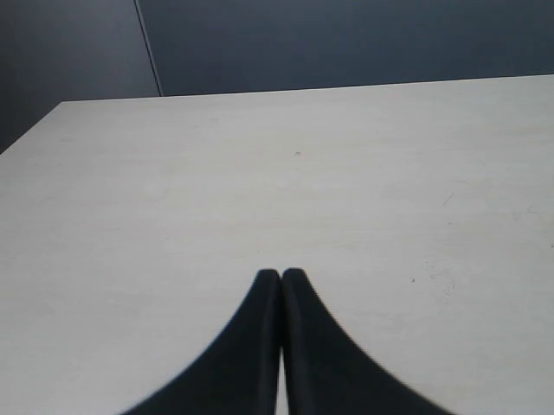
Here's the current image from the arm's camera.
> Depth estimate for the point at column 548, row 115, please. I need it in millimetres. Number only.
570
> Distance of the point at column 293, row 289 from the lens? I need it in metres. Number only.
0.107
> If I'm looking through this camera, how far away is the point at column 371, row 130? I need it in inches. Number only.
22.5
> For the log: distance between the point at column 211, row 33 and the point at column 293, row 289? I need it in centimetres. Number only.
85.5
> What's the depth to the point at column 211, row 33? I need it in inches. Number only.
34.6
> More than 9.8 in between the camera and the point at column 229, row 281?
Yes.
